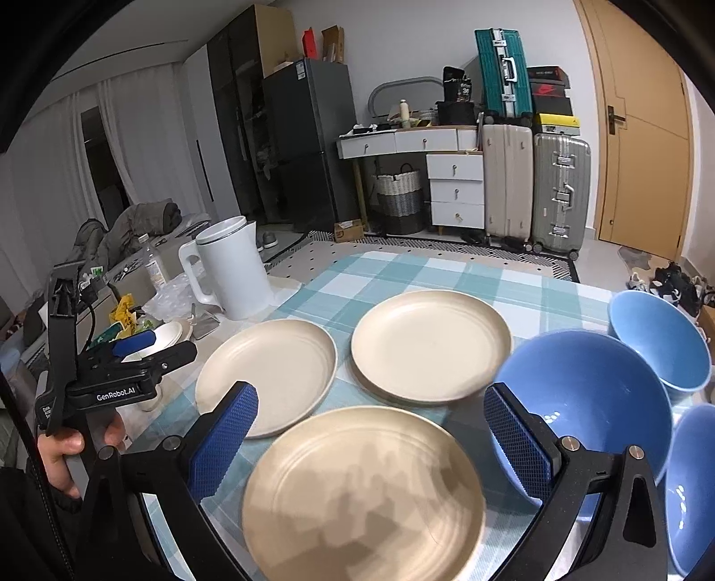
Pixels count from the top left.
does the camera sit more than 20 ft from the spot at (x=355, y=100)
Answer yes or no.
No

how far away is the spot at (x=360, y=78) from the camera in this shot
Give it in feet.
6.0 ft

Roughly how far is the spot at (x=360, y=78) from the spot at (x=219, y=249) in the actual scene? Give it in feet.
7.6 ft

Of the spot at (x=578, y=154) and the spot at (x=199, y=221), which is a longer way from the camera?
The spot at (x=199, y=221)

How far back from the lens is the spot at (x=564, y=370)? Give it in feet.
0.7 ft

If you measured straight from the spot at (x=355, y=100) to the spot at (x=199, y=221) with a ruler, what would you get? Give it in feet.
5.7 ft

The spot at (x=310, y=173) farther than the spot at (x=219, y=249) by? Give it in feet.
5.0 ft

Distance from the spot at (x=310, y=173) to the spot at (x=564, y=370)? Give it in feet.
7.7 ft

